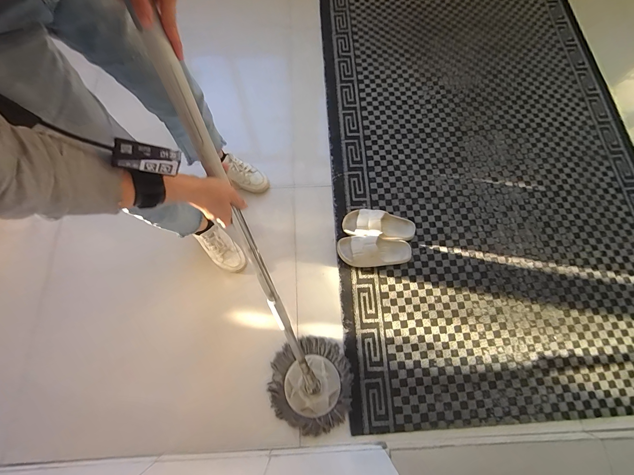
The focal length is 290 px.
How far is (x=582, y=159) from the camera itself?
3.684 feet

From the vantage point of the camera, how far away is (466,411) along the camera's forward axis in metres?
0.835

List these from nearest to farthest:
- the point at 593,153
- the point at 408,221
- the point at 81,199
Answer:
the point at 81,199
the point at 408,221
the point at 593,153

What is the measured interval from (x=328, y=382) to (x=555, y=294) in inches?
30.96

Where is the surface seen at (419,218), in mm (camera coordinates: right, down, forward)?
(359, -68, 1022)

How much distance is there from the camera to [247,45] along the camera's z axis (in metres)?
1.673

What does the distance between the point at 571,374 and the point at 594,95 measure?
1.129 metres

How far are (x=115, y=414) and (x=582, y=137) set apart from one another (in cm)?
198.8

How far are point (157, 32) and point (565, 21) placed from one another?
5.835 ft

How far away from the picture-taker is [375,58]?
48.65 inches

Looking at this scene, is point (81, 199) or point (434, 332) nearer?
point (81, 199)

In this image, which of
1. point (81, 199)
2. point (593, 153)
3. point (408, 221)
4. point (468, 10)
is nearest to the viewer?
point (81, 199)

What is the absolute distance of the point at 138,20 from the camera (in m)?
0.365

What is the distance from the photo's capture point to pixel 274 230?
3.291 feet

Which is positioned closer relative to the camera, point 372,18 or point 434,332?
point 434,332

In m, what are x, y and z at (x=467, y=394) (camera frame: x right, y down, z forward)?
(0.439, 0.456, 0.851)

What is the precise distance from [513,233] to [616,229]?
1.228ft

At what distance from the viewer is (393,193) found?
1045 mm

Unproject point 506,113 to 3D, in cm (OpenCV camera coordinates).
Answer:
(75.4, -49.4, 116.5)

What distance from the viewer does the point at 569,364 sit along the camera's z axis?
0.884m

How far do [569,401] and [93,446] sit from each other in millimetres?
1413

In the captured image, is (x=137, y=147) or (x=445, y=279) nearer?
(x=137, y=147)

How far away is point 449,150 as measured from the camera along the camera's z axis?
1112mm
